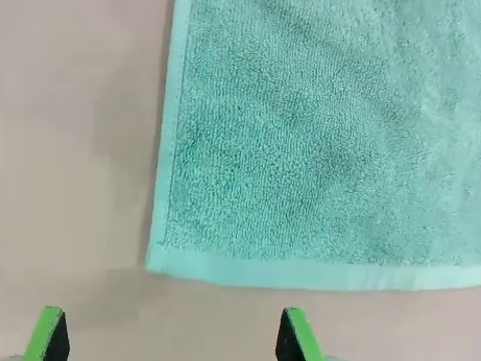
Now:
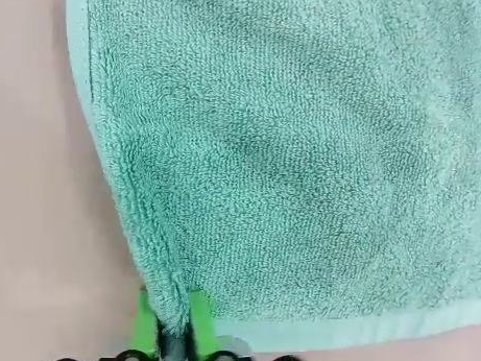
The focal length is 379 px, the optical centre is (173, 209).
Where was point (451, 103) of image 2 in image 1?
[439, 106]
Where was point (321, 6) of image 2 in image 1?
[355, 26]
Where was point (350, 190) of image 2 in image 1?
[363, 160]
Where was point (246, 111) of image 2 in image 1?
[299, 93]
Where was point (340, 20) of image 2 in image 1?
[367, 37]
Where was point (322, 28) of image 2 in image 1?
[355, 41]
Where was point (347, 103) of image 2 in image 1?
[366, 97]
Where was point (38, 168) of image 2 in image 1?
[131, 119]
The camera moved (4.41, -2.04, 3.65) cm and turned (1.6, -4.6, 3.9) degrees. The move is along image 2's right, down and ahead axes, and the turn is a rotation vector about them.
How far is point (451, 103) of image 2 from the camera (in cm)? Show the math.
Same point in image 1: (439, 106)
Lens distortion: too large to triangulate
Estimated depth ≈ 12.3 cm
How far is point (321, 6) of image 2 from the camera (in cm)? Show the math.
Same point in image 1: (355, 26)
Lens distortion: too large to triangulate
Estimated depth ≈ 11.2 cm
